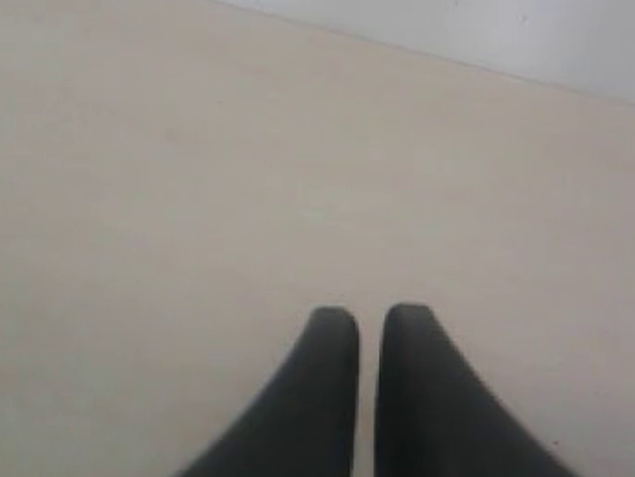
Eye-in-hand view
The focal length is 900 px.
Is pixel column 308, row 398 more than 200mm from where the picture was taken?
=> no
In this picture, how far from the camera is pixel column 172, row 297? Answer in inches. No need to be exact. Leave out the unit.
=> 17
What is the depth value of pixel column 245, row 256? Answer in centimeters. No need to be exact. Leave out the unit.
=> 46
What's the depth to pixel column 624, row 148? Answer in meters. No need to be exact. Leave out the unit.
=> 0.65
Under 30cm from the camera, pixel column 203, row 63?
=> no
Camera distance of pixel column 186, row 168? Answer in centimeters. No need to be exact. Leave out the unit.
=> 51
